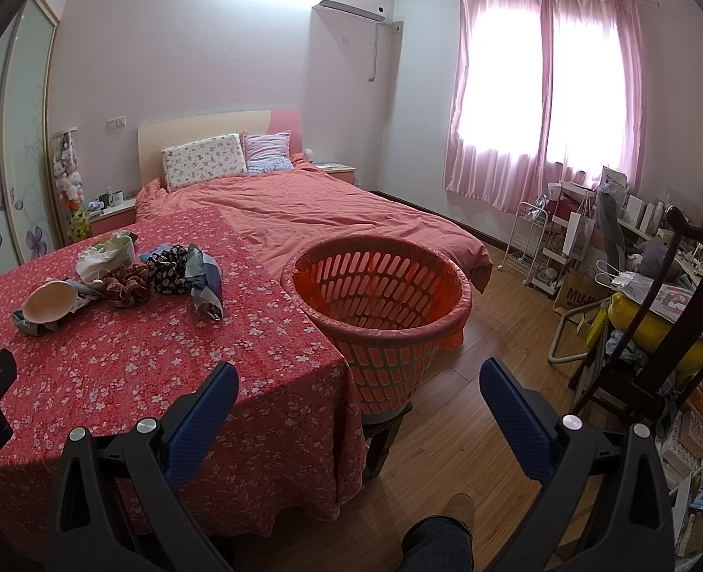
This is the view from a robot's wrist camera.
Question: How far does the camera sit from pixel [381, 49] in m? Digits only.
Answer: 2.40

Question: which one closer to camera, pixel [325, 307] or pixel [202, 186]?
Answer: pixel [325, 307]

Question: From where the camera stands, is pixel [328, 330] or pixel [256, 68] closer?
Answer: pixel [328, 330]

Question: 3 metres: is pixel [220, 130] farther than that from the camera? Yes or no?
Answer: no

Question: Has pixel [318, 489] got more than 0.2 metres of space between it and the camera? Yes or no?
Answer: yes

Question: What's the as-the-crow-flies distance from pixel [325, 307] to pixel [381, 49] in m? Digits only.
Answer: 3.26

